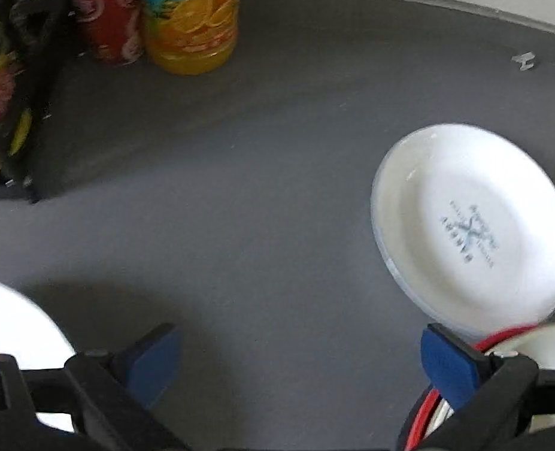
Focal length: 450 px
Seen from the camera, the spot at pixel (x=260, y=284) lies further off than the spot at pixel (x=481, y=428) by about 24 cm.
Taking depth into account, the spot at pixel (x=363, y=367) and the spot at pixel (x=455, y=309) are 8 cm apart.
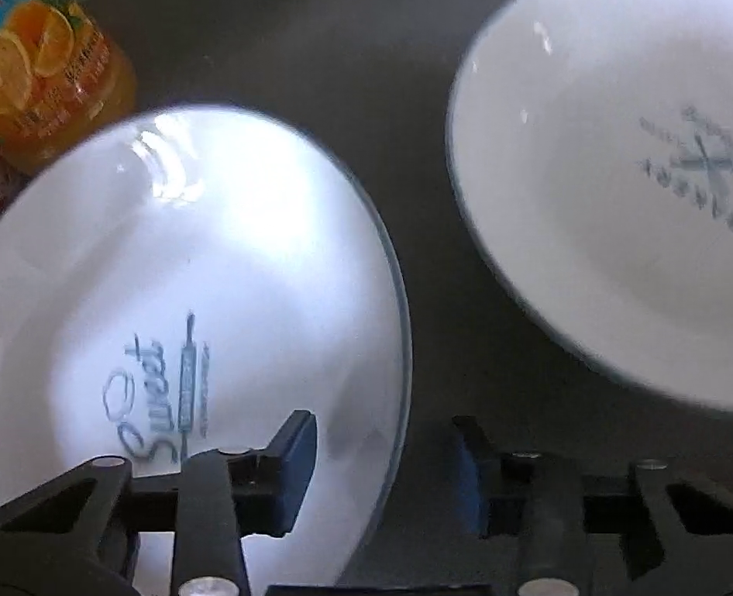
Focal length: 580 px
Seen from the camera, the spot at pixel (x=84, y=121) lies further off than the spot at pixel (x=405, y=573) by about 8 cm.
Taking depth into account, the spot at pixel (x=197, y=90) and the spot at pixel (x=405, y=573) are 23 cm apart.
